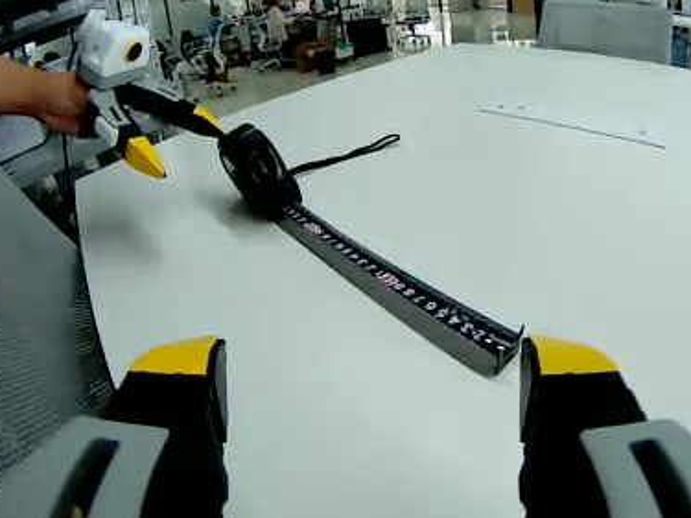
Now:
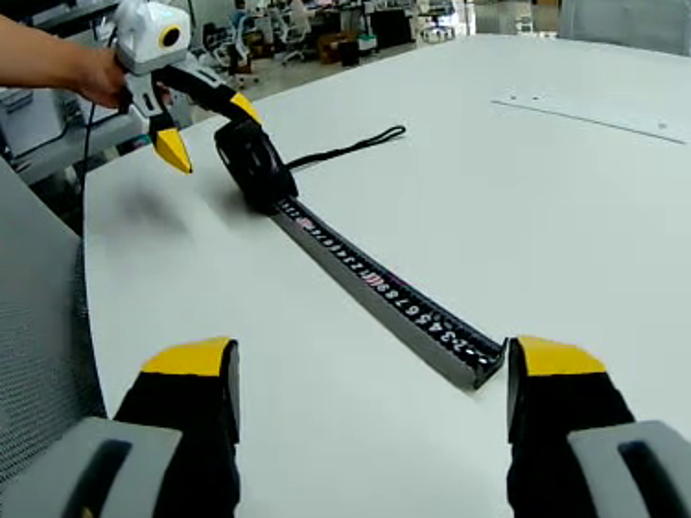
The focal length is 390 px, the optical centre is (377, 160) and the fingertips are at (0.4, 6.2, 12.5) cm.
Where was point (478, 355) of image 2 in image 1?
[497, 343]
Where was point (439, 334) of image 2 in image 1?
[458, 326]
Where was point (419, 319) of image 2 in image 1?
[437, 314]
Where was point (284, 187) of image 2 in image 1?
[289, 193]
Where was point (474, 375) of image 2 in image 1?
[495, 361]
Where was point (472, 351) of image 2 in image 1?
[491, 339]
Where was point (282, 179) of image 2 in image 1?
[287, 186]
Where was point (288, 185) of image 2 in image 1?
[292, 191]
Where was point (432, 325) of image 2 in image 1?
[450, 318]
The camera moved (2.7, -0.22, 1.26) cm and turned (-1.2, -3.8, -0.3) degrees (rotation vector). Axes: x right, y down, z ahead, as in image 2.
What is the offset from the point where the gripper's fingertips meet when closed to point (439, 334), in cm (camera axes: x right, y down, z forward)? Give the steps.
In image 1: (458, 326)
Lens distortion: large, but it has little effect on this depth
Corrected for the turn = (458, 326) rotated by (1.2, 3.8, 0.3) degrees = (484, 319)
Parallax in x = 484 - 439 = 45 px
Pixels from centre = 484 - 377 = 107 px
Depth = (focal length * move right - pixels from centre * move ahead) / parallax = (390 * 2.7 - 107 * 1.26) / 45 = (1053 - 134.82) / 45 = 918.18 / 45 = 20.4 cm
Right of the camera ≈ 3.5 cm
Down from the camera ≈ 9.9 cm
From the fingertips = (right, down, depth) - fingertips = (3.5, 9.9, 20.4) - (0.4, 6.2, 12.5) = (3.1, 3.7, 7.9) cm
If I closed now, would that point be between the fingertips? no
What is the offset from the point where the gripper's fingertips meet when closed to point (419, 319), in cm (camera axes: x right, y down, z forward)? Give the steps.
In image 1: (437, 314)
Lens distortion: small
Corrected for the turn = (437, 314) rotated by (1.2, 3.8, 0.3) degrees = (462, 307)
Parallax in x = 462 - 419 = 43 px
Pixels from centre = 462 - 377 = 85 px
Depth = (focal length * move right - pixels from centre * move ahead) / parallax = (390 * 2.7 - 85 * 1.26) / 43 = (1053 - 107.1) / 43 = 945.9 / 43 = 22.0 cm
Right of the camera ≈ 2.5 cm
Down from the camera ≈ 9.6 cm
From the fingertips = (right, down, depth) - fingertips = (2.5, 9.6, 22.0) - (0.4, 6.2, 12.5) = (2.1, 3.4, 9.5) cm
If I closed now, would that point be between the fingertips? no
